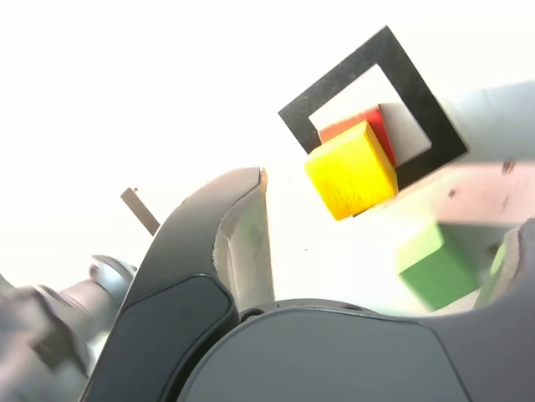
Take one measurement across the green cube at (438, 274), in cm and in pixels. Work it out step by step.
Physical size ≈ 5.3 cm
Opposite edges: (412, 238), (456, 299)
Size in the image = √((456 − 412)² + (299 − 238)²) = 75 px
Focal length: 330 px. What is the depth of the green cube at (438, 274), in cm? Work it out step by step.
Depth = focal length × physical size ÷ size in the image = 330 × 5.3 ÷ 75 = 23.3 cm
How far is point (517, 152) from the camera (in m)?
0.221
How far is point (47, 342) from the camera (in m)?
0.304
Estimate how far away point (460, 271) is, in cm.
22.3
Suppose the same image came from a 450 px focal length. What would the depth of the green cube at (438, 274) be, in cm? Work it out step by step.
Depth = focal length × physical size ÷ size in the image = 450 × 5.3 ÷ 75 = 31.8 cm
